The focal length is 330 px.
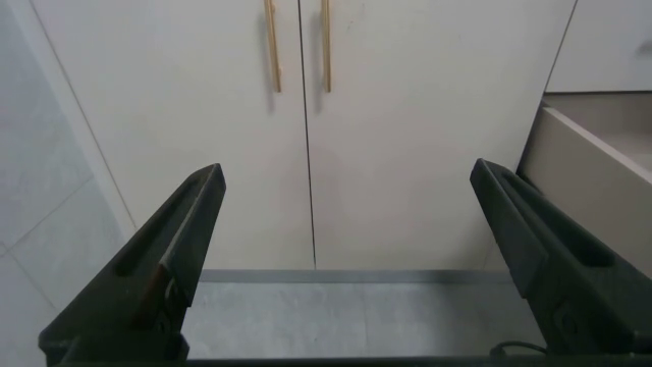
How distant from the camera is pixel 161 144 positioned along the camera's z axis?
62.8cm

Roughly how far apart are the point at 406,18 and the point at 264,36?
0.223 meters

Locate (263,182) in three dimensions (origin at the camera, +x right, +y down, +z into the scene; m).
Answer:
(-0.126, -0.012, 0.686)

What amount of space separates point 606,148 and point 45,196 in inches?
34.99

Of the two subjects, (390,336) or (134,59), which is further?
(390,336)

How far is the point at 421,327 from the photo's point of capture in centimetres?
82.8

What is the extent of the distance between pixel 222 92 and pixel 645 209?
0.635 metres

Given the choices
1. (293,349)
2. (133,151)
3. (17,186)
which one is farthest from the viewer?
(293,349)

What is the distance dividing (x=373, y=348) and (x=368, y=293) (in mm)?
153

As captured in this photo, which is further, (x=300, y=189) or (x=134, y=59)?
(x=300, y=189)

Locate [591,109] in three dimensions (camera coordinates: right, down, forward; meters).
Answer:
(0.494, -0.147, 0.603)

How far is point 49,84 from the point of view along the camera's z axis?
0.557 meters

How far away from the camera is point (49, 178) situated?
56.3cm

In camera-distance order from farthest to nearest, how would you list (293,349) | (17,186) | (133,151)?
(293,349) → (133,151) → (17,186)

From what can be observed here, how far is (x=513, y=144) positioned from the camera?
62.5cm

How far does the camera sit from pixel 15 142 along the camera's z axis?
504mm

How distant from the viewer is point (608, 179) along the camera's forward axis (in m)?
0.464

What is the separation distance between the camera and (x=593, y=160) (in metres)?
0.488

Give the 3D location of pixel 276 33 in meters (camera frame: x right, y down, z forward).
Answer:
(-0.075, -0.244, 0.518)

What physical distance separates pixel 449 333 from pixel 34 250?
873 millimetres

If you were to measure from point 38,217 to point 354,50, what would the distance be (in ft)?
1.927

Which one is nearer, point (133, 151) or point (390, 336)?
point (133, 151)

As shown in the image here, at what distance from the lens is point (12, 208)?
1.641 ft
